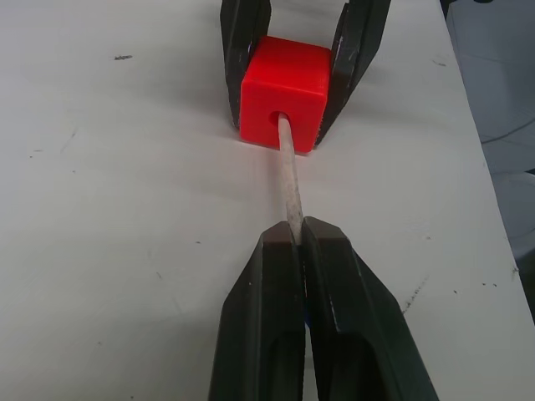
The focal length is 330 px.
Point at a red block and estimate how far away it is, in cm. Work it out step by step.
Position in the image: (285, 81)
Opposite edges: (242, 86), (325, 103)
Size in pixels = √((325 − 242)² + (103 − 86)²) = 85 px
True size ≈ 2.9 cm
Depth = focal length × true size / size in pixels = 330 × 2.9 / 85 = 11.3 cm
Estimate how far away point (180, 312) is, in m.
0.10
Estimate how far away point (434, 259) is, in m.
0.12
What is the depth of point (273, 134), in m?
0.12
